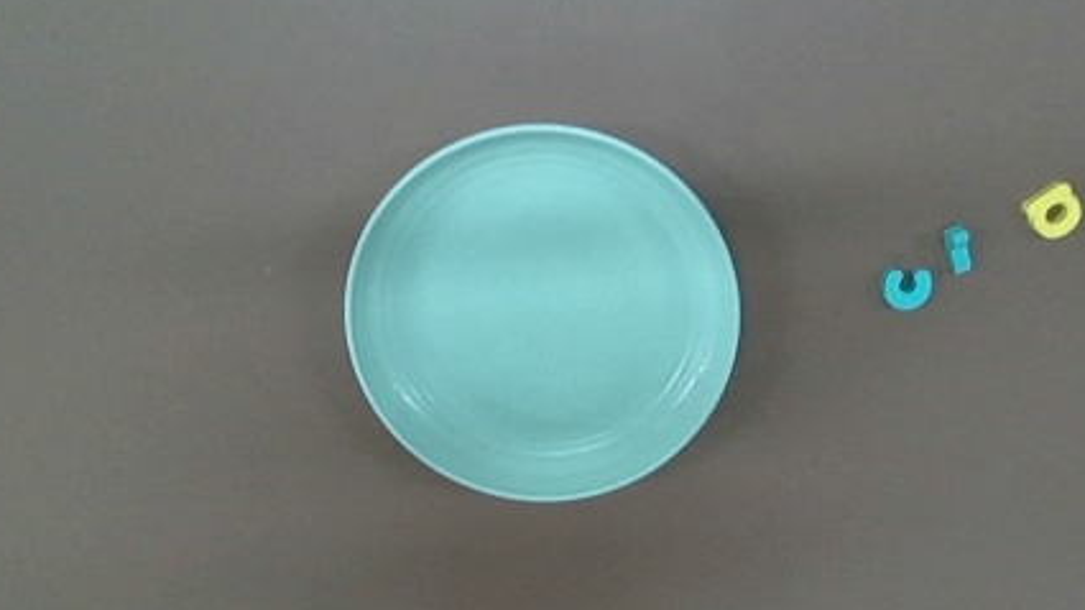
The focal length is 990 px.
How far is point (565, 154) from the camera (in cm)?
48.4
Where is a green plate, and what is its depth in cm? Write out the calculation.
Location: (545, 305)
Endpoints: (345, 313), (739, 313)
Span in the image = 739 - 345 = 394 px
True span ~ 19.7 cm
Distance = focal length * true span / span in the image = 990 * 19.7 / 394 = 49.5 cm
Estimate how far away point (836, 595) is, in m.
0.579
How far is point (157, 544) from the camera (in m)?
0.564
